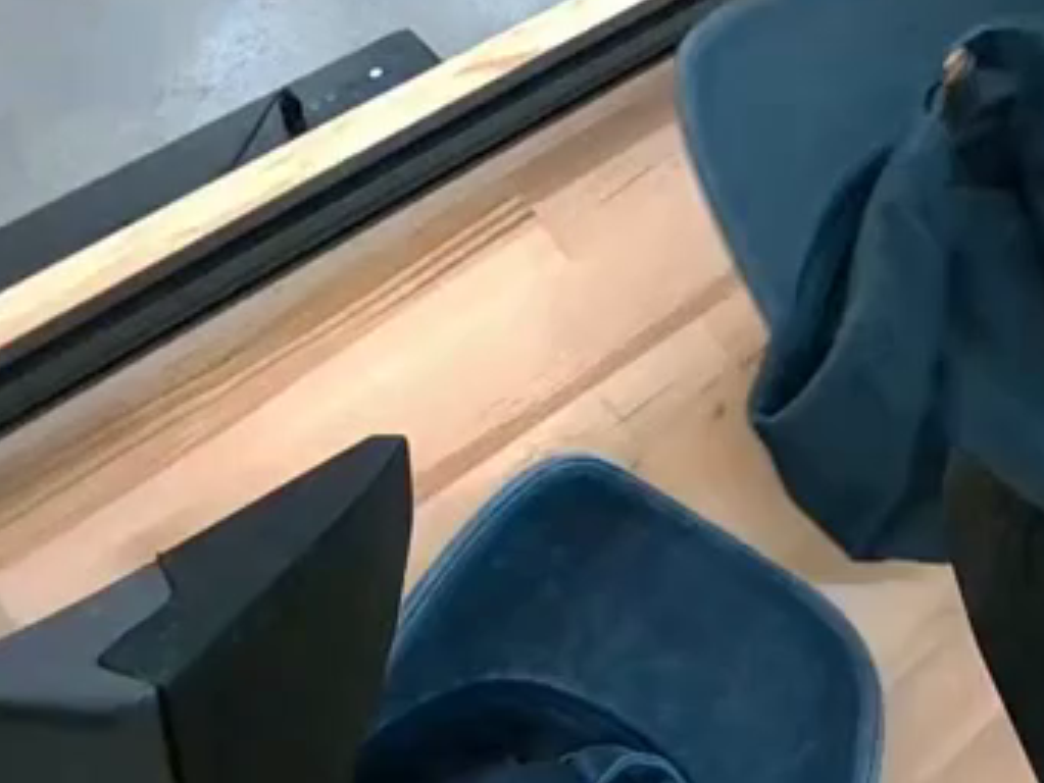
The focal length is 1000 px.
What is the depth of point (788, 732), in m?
0.314
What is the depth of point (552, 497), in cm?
30.6
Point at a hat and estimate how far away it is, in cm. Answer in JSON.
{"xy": [632, 705], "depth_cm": 31.9}
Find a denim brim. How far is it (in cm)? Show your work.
Pixel: (589, 597)
Edge pixels: (433, 571), (879, 741)
Size in pixels = √((879 − 433)² + (741 − 571)²) = 477 px
Physical size ≈ 14.3 cm
Distance from the camera = focal length × physical size ÷ size in pixels = 1000 × 14.3 ÷ 477 = 30.0 cm
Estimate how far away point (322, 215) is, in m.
0.355
